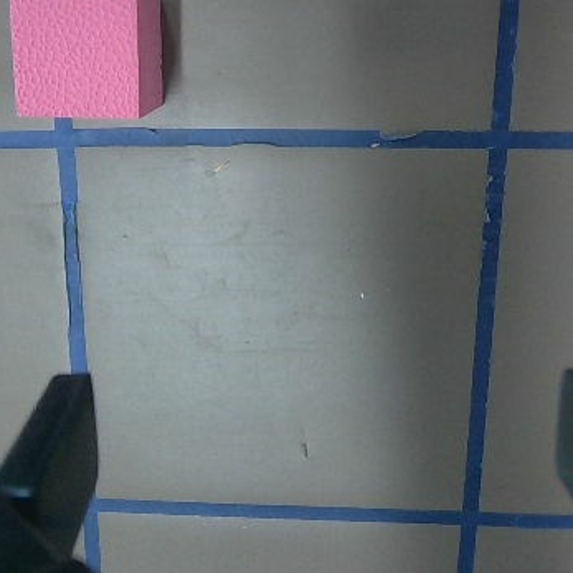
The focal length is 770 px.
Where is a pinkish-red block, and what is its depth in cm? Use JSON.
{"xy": [86, 48], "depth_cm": 36.0}
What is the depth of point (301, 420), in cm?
46.9
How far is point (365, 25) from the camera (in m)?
0.408
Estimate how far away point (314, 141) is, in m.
0.425
